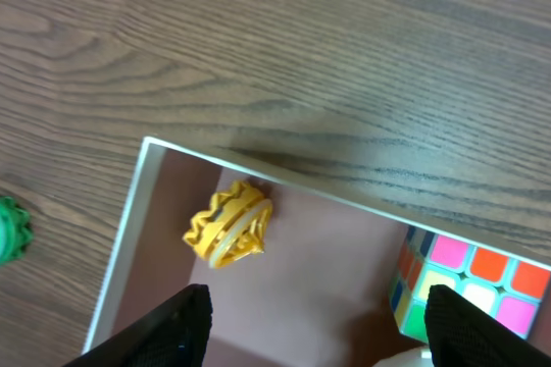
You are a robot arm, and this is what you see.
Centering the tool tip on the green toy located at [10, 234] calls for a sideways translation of 0.208 meters left.
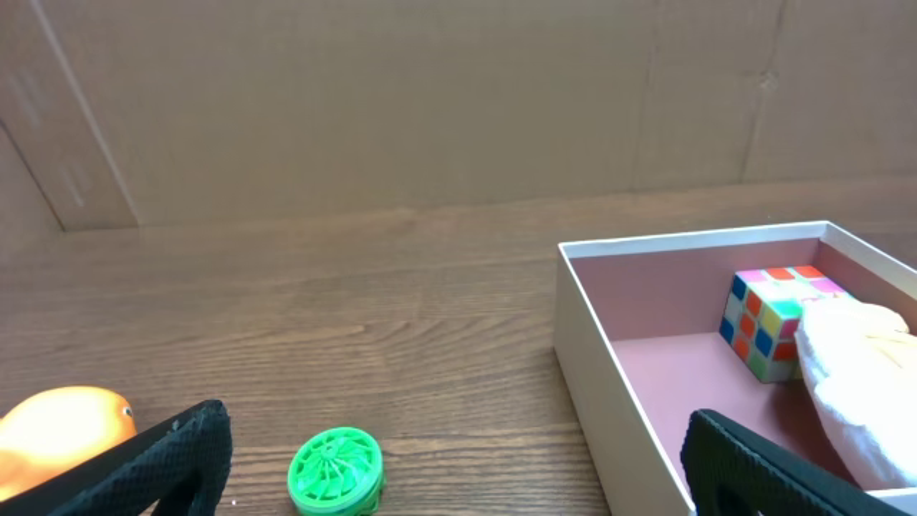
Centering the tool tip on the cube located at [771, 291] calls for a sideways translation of 0.210 meters right.
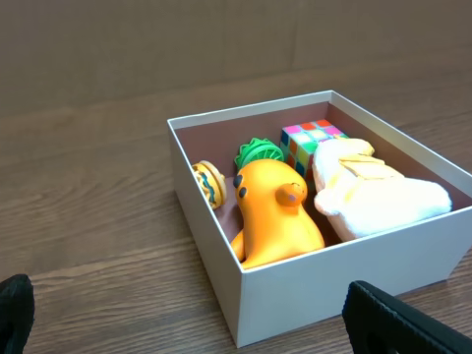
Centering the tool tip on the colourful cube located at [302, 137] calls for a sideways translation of 0.120 meters right.
